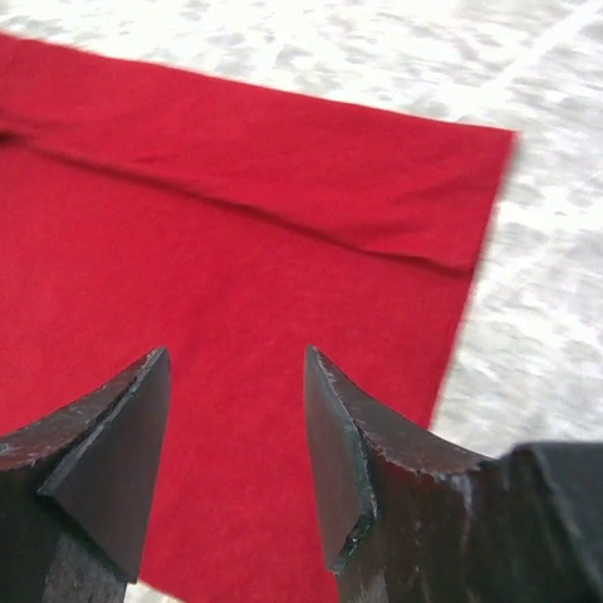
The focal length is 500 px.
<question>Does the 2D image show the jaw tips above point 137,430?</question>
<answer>Yes.</answer>
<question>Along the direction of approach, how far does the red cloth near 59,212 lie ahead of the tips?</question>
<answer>About 23.4 centimeters.</answer>
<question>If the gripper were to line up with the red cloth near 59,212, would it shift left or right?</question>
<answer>Confirmed: left.</answer>
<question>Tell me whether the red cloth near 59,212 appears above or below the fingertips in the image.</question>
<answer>In the image, the red cloth near 59,212 is above the fingertips.</answer>
